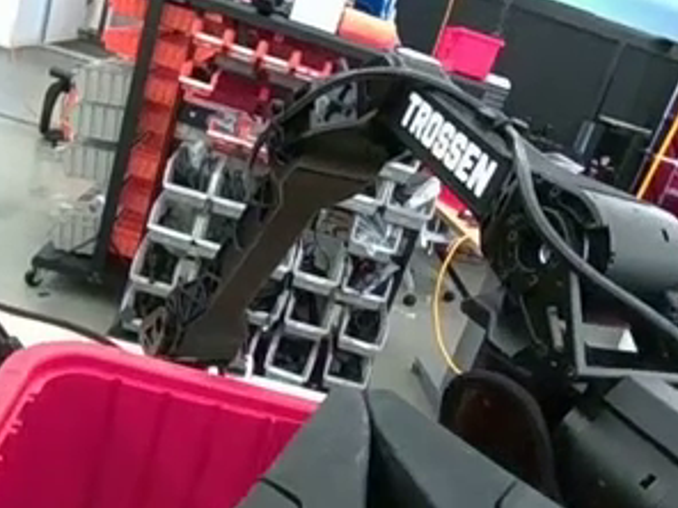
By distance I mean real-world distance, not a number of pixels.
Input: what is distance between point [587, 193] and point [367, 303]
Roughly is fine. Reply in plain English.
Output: That's roughly 2.0 m.
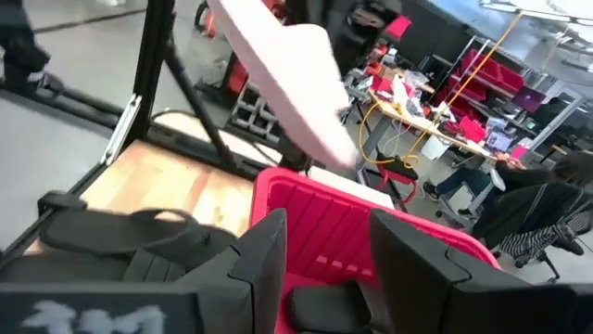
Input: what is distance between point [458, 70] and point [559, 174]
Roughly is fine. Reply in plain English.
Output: That's roughly 2.6 m.
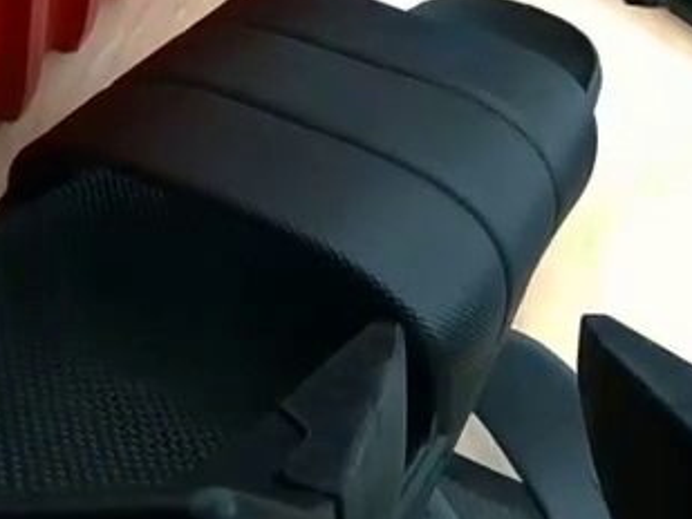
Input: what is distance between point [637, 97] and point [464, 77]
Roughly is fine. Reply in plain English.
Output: That's roughly 0.2 m.
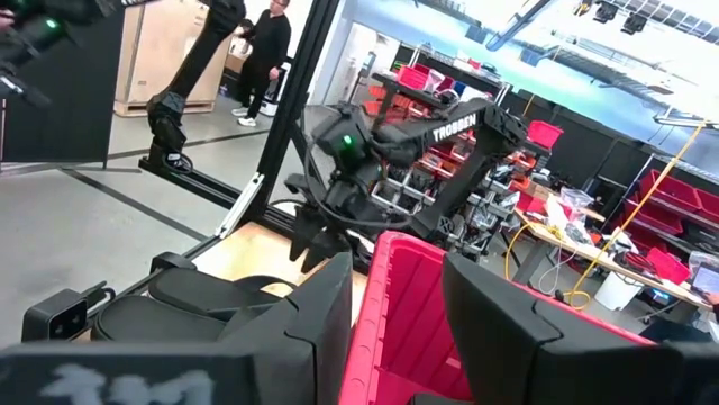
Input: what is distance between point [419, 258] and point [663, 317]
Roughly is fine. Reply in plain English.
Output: That's roughly 3.0 m.
